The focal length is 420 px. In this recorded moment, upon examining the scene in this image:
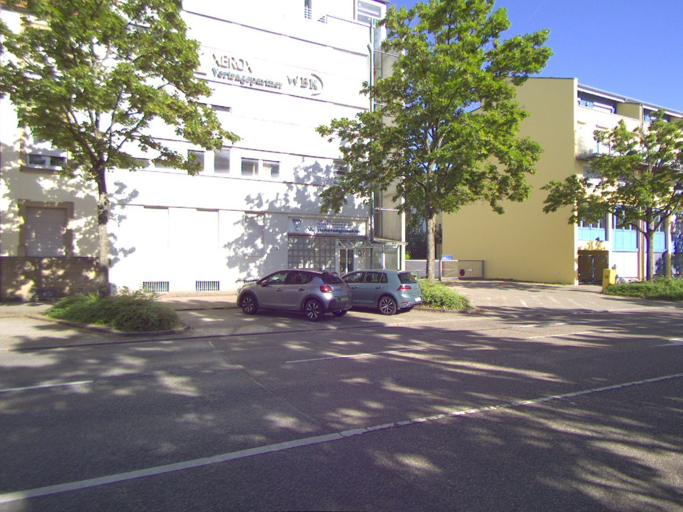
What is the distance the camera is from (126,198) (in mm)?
17637

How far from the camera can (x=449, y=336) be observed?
31.5ft

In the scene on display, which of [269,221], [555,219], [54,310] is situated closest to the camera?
[54,310]

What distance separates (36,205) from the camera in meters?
16.3

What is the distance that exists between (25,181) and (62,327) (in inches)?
372

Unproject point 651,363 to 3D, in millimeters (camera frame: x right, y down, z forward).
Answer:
(4785, 1598, 6735)

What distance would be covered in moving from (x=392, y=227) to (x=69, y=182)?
1633 centimetres

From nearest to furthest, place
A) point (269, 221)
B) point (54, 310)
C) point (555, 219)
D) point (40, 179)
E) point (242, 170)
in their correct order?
1. point (54, 310)
2. point (40, 179)
3. point (269, 221)
4. point (242, 170)
5. point (555, 219)

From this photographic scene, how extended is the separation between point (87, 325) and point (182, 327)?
2258 millimetres

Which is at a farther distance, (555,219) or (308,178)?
(555,219)

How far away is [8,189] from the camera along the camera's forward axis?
15.7 meters

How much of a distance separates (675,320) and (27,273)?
22192mm

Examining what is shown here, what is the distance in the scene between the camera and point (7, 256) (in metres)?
15.6

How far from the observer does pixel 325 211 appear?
22.1m

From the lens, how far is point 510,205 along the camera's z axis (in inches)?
1419

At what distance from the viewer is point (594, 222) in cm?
3310

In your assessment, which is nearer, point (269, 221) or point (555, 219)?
point (269, 221)

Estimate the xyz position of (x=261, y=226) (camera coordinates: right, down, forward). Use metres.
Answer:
(-3.95, -1.39, 20.61)

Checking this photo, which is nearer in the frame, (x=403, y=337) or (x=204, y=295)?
(x=403, y=337)

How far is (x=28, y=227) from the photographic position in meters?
16.1

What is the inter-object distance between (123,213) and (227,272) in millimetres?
5138

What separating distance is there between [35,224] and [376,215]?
17.7 metres

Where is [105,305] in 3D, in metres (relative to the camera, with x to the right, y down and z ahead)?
(-6.18, 1.24, 10.70)
